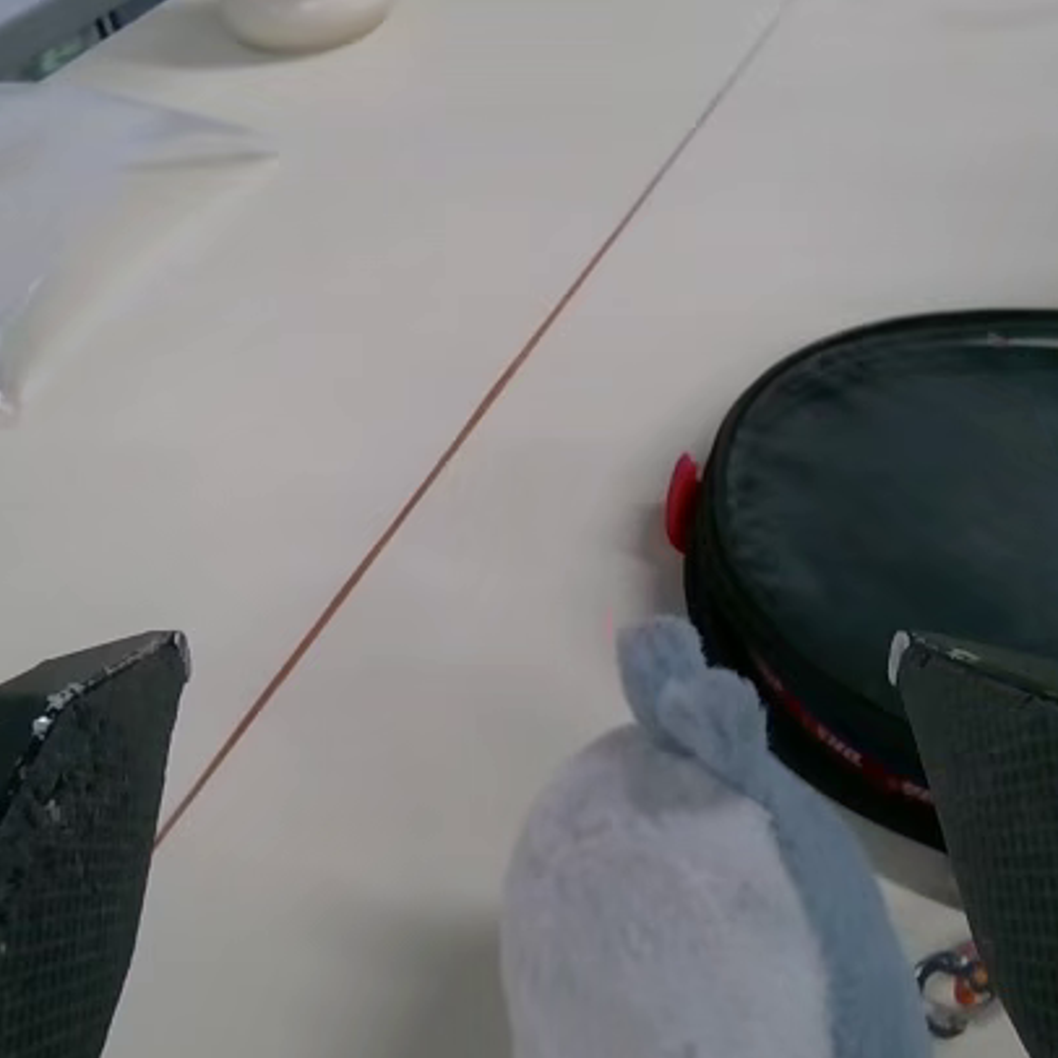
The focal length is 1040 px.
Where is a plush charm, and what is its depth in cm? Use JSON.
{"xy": [725, 1048], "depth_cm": 12.5}
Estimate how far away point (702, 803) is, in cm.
14.0
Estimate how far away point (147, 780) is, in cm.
8.8
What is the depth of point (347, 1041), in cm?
19.9
